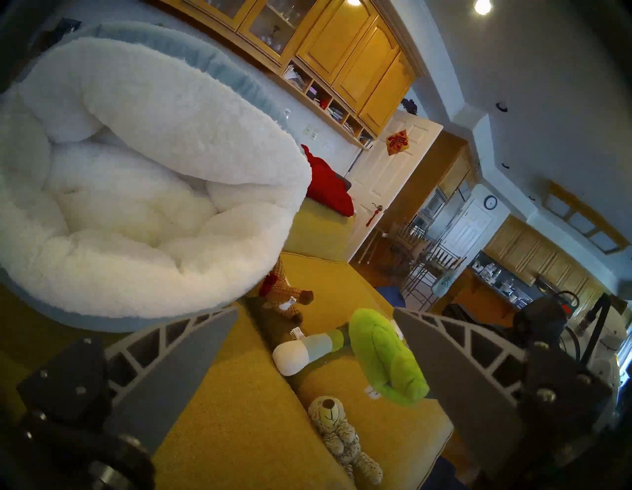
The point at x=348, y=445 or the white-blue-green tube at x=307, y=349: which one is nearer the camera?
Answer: The point at x=348, y=445.
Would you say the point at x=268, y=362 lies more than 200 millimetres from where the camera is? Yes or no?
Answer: Yes.
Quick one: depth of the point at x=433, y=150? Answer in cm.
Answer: About 353.4 centimetres.
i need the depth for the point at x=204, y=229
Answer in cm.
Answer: About 43.4 centimetres.
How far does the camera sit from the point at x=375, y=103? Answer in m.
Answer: About 2.283 metres.
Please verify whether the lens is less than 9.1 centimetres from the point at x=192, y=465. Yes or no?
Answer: No.
